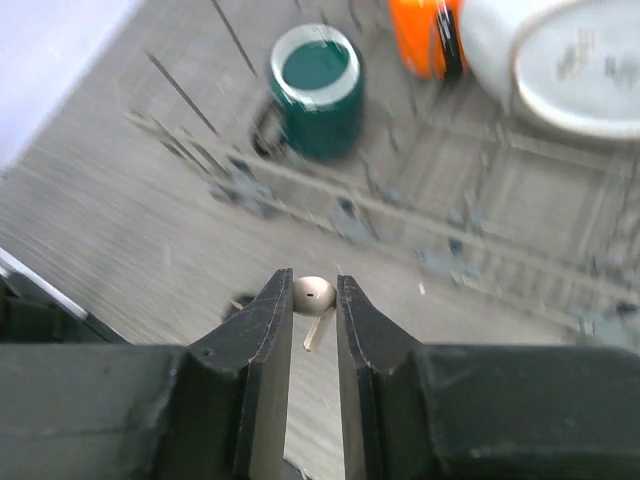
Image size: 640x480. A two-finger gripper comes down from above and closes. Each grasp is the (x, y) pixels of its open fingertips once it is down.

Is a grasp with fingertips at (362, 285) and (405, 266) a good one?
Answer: No

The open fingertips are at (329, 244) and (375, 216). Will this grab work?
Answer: Yes

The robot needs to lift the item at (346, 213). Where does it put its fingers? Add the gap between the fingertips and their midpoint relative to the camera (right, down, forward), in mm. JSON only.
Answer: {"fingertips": [[329, 241], [376, 221]], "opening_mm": 44, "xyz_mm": [27, -7, 340]}

